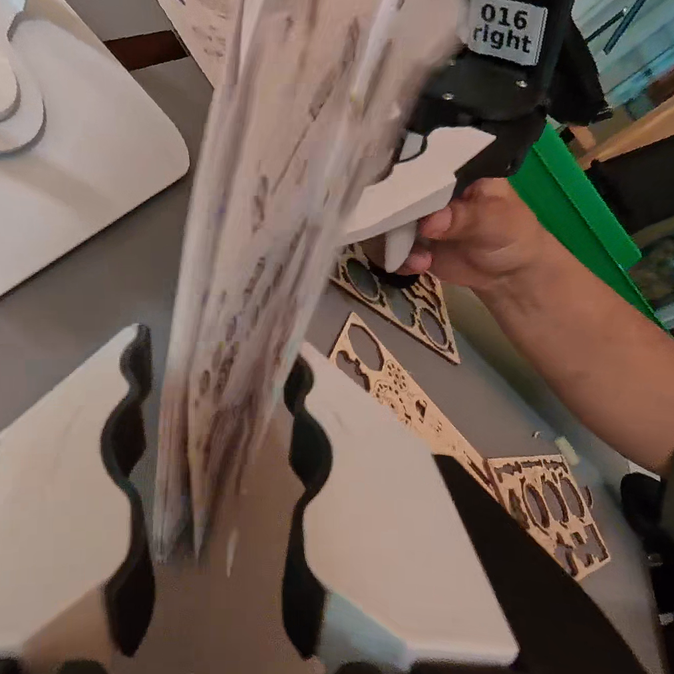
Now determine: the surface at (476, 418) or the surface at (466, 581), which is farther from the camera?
the surface at (476, 418)

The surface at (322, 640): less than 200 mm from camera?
yep

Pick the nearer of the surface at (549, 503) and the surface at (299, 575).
the surface at (299, 575)

